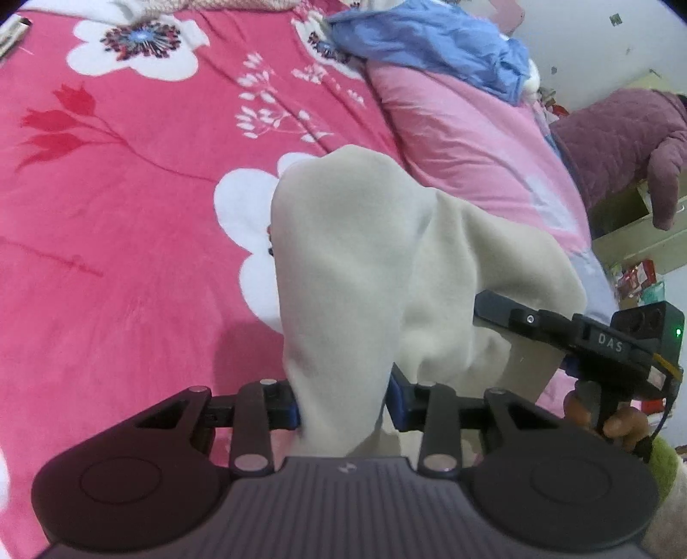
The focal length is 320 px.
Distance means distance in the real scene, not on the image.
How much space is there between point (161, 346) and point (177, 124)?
0.246 meters

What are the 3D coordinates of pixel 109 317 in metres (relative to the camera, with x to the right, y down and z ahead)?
(-0.188, 0.018, 0.203)

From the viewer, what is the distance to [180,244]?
25.8 centimetres

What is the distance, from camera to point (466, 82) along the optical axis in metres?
0.478

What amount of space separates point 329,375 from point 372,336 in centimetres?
2.0

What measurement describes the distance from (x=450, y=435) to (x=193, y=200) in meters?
0.300

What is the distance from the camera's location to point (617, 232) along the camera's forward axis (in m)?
1.089

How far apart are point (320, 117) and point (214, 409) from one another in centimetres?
45.0

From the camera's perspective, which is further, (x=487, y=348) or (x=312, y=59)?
(x=312, y=59)

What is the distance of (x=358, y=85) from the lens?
0.545 m

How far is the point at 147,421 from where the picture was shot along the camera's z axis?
7.1 cm

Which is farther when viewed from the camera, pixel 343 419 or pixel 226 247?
pixel 226 247

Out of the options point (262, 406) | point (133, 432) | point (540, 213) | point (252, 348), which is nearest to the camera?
point (133, 432)

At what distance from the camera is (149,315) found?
22.4 centimetres

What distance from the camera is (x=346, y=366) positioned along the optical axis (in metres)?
0.107

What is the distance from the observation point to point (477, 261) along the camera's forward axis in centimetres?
17.1

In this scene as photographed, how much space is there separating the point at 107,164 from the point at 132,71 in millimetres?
156

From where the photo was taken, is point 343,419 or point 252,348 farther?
point 252,348

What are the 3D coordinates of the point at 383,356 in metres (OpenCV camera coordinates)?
(0.013, 0.022, 0.111)

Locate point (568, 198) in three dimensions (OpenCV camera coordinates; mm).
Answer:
(432, -187, 488)

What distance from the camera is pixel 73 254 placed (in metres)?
0.191

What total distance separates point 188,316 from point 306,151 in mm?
265

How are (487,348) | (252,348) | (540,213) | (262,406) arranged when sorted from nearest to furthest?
(262,406) < (487,348) < (252,348) < (540,213)
